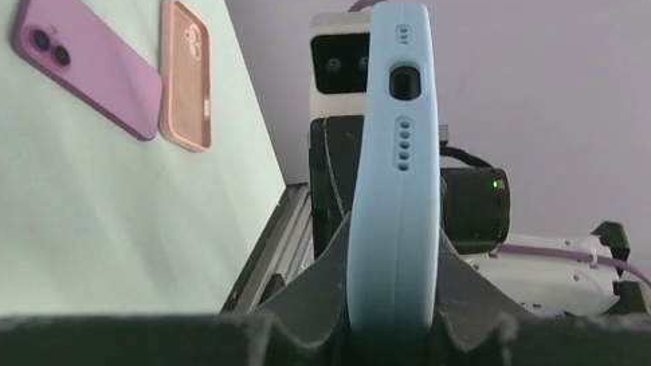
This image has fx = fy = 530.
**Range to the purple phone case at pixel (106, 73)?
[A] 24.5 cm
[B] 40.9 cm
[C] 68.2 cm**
[B]

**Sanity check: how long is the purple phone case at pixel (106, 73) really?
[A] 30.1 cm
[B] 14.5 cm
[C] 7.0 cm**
[B]

